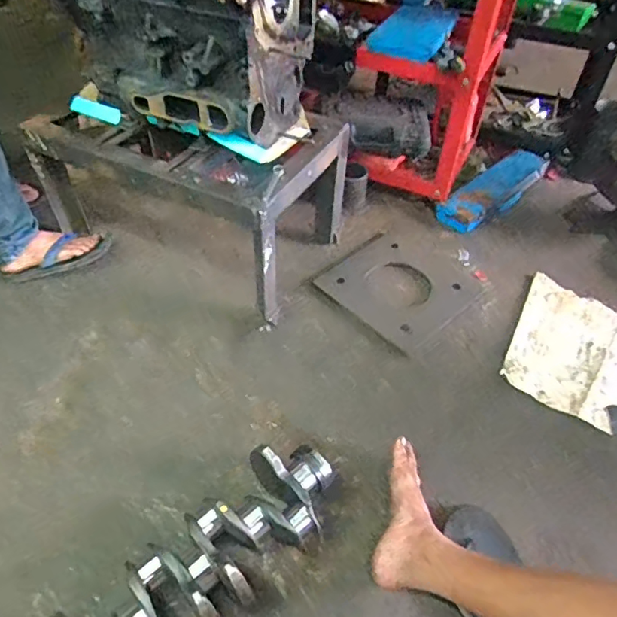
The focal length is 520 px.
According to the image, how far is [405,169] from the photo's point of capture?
1520 millimetres

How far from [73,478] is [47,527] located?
90mm

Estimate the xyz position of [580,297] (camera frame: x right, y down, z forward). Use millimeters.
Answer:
(695, -27, 1334)

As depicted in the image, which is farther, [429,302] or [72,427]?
[429,302]

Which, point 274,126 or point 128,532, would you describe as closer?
point 128,532

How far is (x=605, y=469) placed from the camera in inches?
39.90

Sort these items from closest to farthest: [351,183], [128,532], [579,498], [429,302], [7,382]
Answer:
[128,532], [579,498], [7,382], [429,302], [351,183]

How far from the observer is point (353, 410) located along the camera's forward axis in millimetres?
1061

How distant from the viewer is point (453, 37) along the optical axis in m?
1.45

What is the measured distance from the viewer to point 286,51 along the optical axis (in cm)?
102.8

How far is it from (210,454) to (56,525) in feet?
0.92

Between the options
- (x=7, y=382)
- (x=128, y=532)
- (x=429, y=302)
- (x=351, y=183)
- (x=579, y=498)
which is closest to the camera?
(x=128, y=532)

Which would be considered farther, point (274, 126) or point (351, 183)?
point (351, 183)

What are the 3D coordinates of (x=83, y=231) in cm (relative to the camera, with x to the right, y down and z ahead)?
(-58.3, -20.0, 136.3)

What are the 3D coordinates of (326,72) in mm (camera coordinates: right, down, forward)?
(49, -645, 1442)

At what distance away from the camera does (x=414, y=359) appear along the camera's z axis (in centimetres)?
114.9

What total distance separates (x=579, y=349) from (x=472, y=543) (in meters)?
0.59

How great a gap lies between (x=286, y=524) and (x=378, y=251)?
78.6 cm

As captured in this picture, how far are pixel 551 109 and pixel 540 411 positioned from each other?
1.33 meters

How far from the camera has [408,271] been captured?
4.465 feet

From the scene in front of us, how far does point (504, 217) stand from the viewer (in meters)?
1.58

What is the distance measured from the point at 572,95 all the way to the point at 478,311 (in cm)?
108.1

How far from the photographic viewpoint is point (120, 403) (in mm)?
1048
